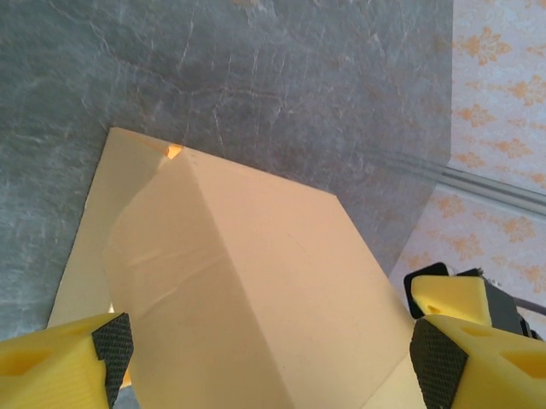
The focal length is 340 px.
Report the depth value at the point at (360,180). Use cm. No need to be exact.
Answer:
Looking through the camera, the point at (360,180) is about 36cm away.
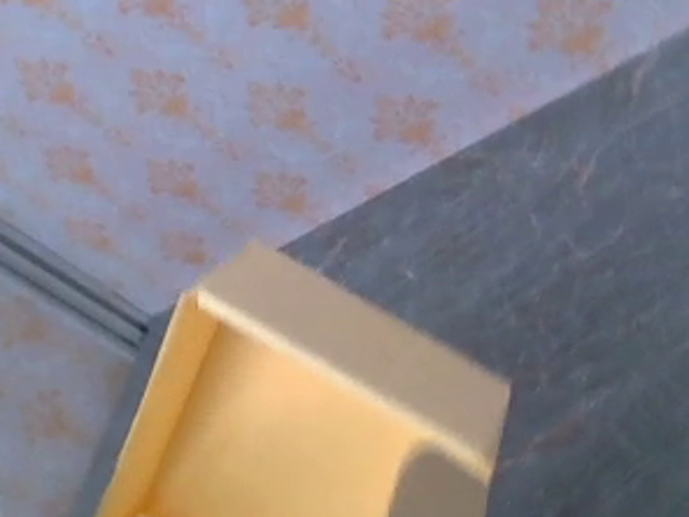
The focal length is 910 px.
Report the depth value at the point at (569,12). Use cm. No need to be exact.
Answer:
Looking through the camera, the point at (569,12) is about 54cm away.
